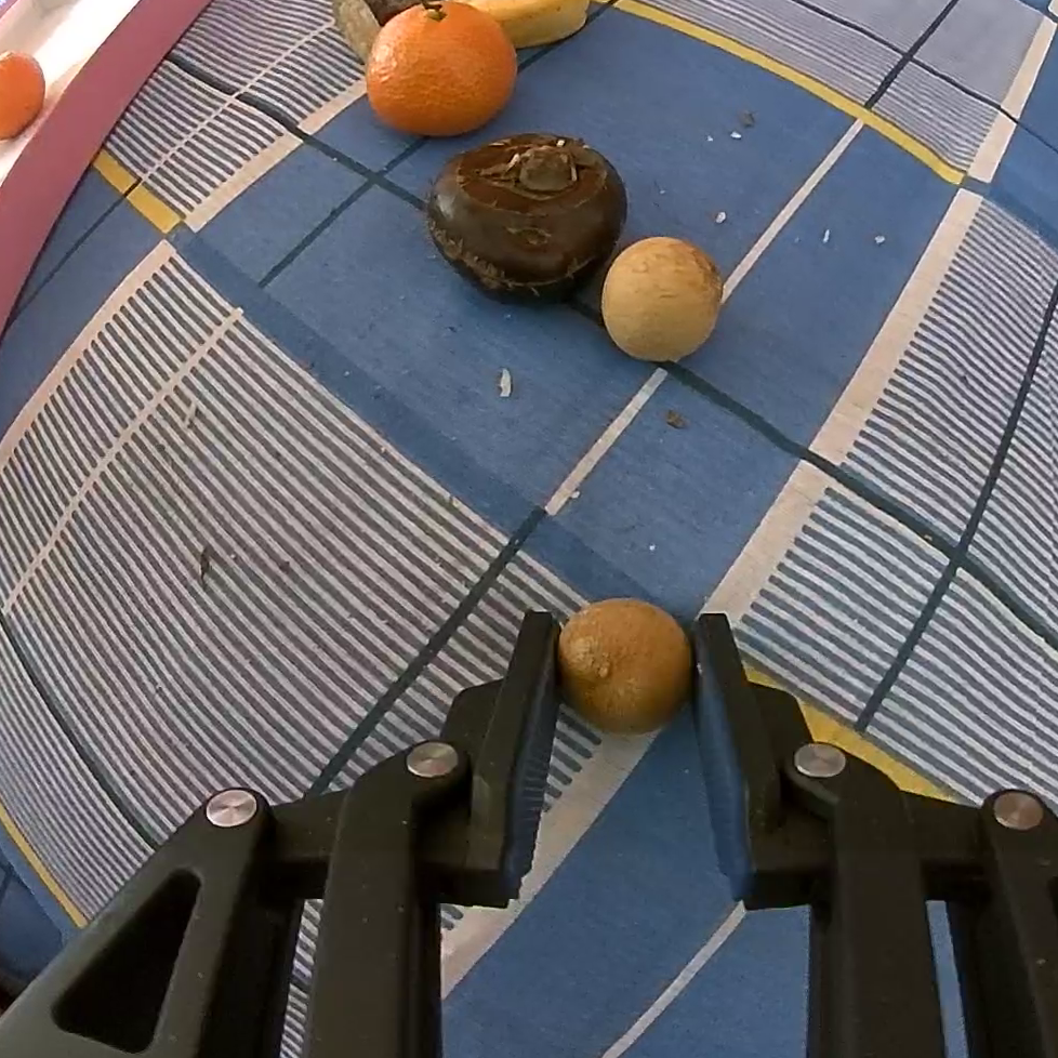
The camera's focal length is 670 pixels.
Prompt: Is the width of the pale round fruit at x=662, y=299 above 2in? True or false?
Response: false

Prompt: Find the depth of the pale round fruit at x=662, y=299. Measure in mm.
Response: 130mm

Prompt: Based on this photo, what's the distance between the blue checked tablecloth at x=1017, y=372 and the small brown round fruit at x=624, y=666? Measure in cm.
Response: 12.5cm

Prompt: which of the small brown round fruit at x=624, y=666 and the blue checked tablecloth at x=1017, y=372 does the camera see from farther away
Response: the blue checked tablecloth

